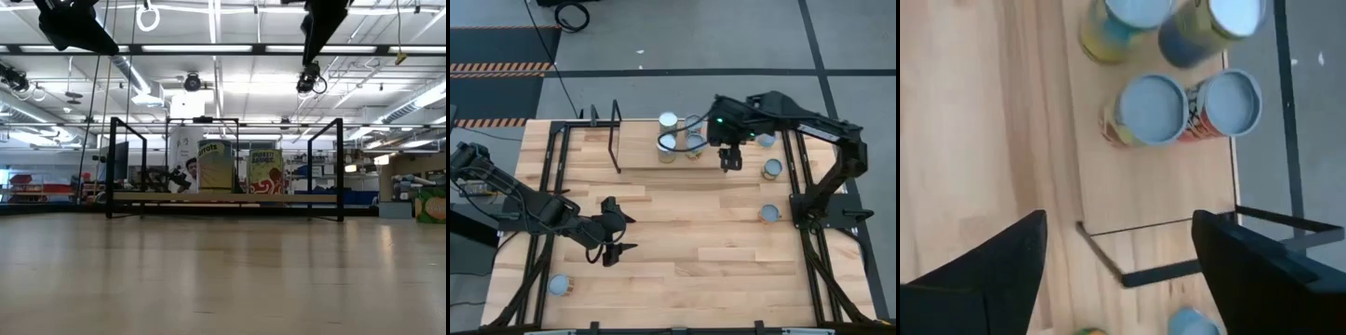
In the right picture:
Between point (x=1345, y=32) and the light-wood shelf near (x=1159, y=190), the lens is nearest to the light-wood shelf near (x=1159, y=190).
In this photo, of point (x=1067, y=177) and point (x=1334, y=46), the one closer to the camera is point (x=1067, y=177).
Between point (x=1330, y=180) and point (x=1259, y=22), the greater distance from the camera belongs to point (x=1330, y=180).
